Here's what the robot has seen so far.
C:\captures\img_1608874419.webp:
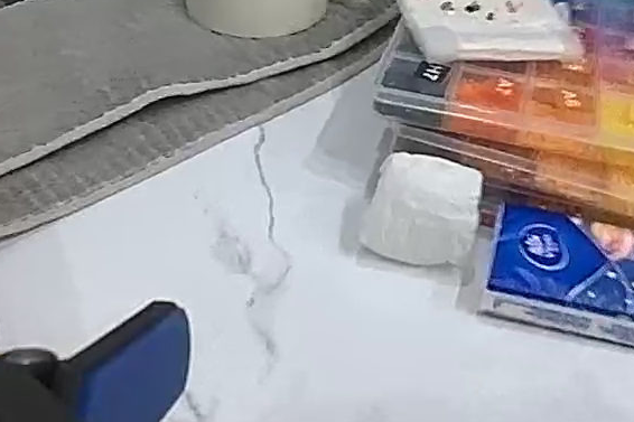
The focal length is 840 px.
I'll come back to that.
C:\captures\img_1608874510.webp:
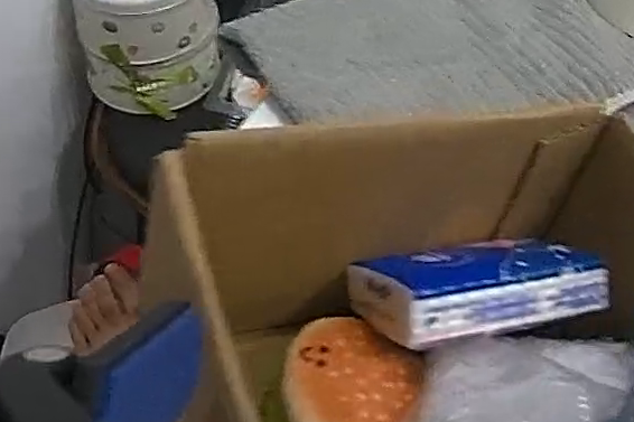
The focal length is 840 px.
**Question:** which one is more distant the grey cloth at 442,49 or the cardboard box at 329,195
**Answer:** grey cloth

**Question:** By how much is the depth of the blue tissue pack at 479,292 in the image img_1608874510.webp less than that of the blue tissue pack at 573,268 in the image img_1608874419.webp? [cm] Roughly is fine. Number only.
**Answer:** 7

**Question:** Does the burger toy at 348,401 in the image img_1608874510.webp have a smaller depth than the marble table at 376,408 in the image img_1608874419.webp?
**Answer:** yes

